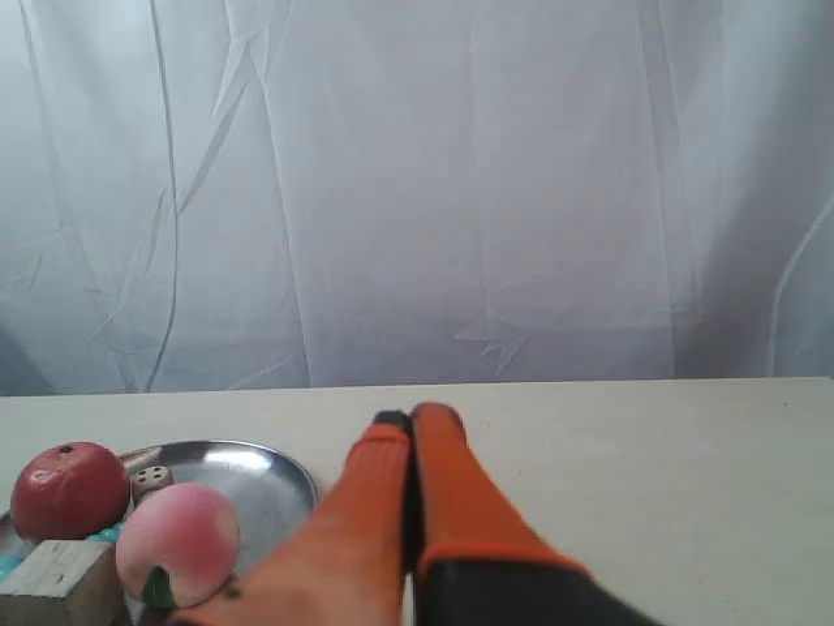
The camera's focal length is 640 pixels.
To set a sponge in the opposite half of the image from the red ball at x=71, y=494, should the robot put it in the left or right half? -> right
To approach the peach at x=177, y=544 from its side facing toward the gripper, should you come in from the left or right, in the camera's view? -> right
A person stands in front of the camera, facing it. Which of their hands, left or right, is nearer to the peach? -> right
